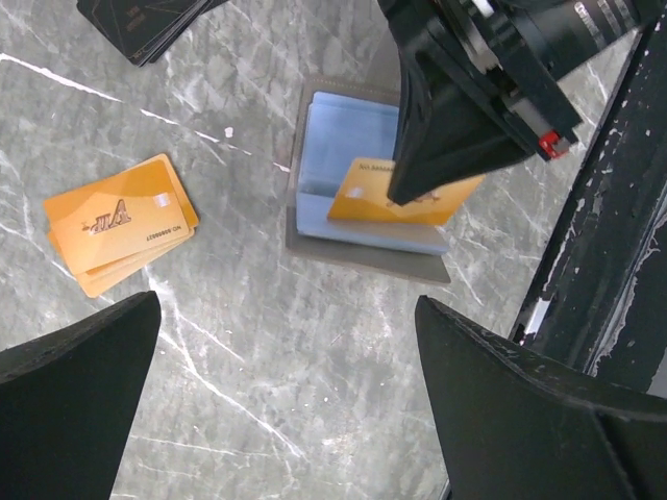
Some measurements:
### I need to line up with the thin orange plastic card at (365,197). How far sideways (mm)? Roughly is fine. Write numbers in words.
forty-one millimetres right

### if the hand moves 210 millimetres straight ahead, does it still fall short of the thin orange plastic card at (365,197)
no

